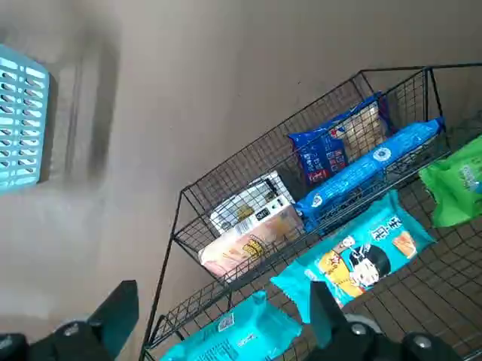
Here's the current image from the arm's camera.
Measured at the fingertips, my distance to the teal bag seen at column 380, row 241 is 13.3 centimetres.
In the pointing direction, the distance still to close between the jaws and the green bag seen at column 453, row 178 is 6.3 centimetres.
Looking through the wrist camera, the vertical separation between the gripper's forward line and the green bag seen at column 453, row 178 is 5.0 centimetres up.
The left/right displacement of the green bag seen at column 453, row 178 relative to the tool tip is 16.3 centimetres to the right.
